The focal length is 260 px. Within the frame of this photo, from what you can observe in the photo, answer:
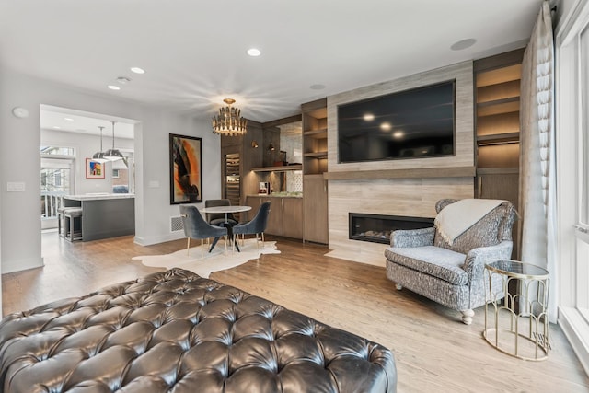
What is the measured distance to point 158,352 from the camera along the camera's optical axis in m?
1.02

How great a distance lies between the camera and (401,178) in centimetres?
383

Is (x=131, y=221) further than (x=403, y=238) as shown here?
Yes

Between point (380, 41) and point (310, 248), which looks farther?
point (310, 248)

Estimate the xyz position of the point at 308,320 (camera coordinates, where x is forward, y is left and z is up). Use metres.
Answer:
(1.29, -0.07, -0.61)

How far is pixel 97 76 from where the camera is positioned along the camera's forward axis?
12.0ft

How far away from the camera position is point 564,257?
2111mm

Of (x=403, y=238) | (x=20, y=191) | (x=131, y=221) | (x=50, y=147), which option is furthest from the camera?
(x=50, y=147)

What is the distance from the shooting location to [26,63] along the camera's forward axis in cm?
326

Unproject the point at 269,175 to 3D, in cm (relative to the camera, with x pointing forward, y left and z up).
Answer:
(656, 63, 52)

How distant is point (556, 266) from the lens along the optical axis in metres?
2.12

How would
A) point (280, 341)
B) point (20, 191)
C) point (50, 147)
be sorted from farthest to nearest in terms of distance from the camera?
point (50, 147)
point (20, 191)
point (280, 341)

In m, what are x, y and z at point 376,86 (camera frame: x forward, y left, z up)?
(4.06, -1.26, 1.68)

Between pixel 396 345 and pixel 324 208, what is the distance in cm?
307

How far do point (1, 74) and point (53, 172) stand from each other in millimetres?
5131

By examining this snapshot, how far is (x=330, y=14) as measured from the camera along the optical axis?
2408 millimetres

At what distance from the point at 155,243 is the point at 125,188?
4.69 m

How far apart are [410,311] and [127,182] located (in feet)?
30.8

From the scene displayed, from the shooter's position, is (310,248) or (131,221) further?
(131,221)

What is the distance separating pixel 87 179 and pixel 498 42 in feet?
32.2

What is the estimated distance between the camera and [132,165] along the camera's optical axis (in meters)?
8.76

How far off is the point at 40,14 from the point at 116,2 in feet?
2.55

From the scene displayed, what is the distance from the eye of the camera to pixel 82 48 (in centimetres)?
291
